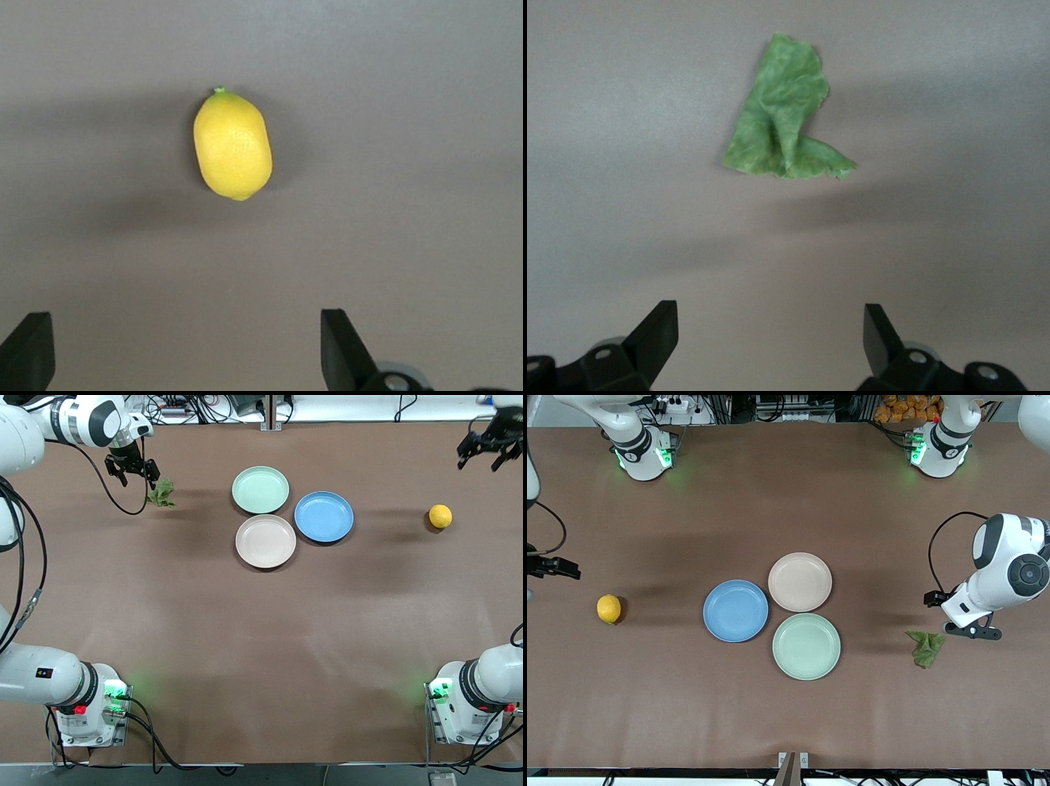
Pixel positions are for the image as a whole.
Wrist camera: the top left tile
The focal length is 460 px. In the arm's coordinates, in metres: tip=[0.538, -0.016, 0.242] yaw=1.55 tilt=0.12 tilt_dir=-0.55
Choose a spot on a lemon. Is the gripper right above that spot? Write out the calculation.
Lemon: at (234, 146)
Where the gripper would land: (216, 172)
Gap right in the image ~ 0.014 m
Gap up in the image ~ 0.021 m
Image right, in the arm's axes = (cos(yaw), sin(yaw)) = (cos(1.55), sin(1.55)) = (0.021, 1.000)
Image up, in the arm's axes = (-sin(yaw), cos(yaw)) = (-1.000, 0.021)
Move = gap right * image right + gap up * image up = 0.014 * (0.021, 1.000) + 0.021 * (-1.000, 0.021) = (-0.021, 0.014) m
Goal = tip + move = (0.538, -0.016) + (-0.021, 0.014) = (0.517, -0.002) m
Length of the move = sqrt((-0.021)**2 + 0.014**2) = 0.025 m
Lined up (within 0.02 m)? 0.025 >= 0.02, so no
